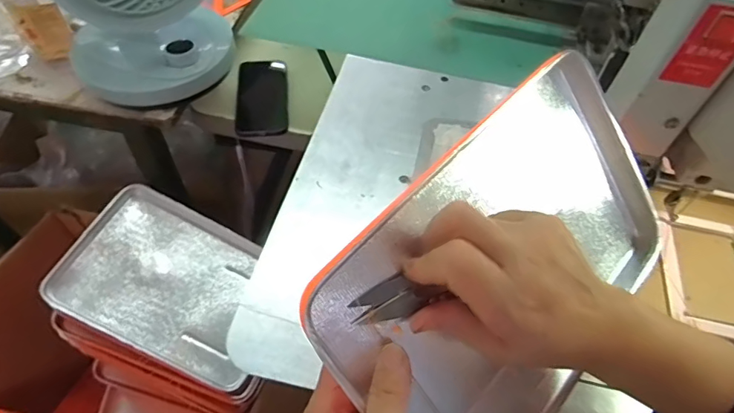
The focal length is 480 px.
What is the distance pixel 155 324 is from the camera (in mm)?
595

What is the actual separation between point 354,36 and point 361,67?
15.5 centimetres

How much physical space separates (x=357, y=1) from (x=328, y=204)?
0.40 metres

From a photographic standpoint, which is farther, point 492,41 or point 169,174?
point 169,174

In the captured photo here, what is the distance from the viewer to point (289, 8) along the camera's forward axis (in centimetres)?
73.1

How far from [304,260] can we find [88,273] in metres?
0.33

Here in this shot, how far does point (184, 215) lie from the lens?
64.9 centimetres

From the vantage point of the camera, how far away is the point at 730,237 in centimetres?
45.6

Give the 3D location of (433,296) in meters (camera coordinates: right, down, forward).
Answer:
(0.037, 0.050, 0.268)

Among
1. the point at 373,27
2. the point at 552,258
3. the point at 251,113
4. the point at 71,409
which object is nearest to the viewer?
the point at 552,258

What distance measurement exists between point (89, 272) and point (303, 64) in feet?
1.31

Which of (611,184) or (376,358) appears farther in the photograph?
(611,184)

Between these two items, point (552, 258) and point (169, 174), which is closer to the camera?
point (552, 258)

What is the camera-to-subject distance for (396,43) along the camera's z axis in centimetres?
66.3

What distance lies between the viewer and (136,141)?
25.95 inches

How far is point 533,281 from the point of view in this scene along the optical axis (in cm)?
24.0

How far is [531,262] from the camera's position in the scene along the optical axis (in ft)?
0.79

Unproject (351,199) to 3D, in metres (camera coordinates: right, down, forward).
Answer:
(-0.015, -0.007, 0.468)

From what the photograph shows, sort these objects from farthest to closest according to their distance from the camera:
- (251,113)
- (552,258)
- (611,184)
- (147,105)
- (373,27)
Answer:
(251,113), (373,27), (147,105), (611,184), (552,258)

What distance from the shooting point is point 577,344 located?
0.26 meters

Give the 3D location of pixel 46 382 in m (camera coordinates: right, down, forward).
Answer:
(-0.554, 0.304, 0.850)

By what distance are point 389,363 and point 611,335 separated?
125 millimetres

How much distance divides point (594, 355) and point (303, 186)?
11.78 inches
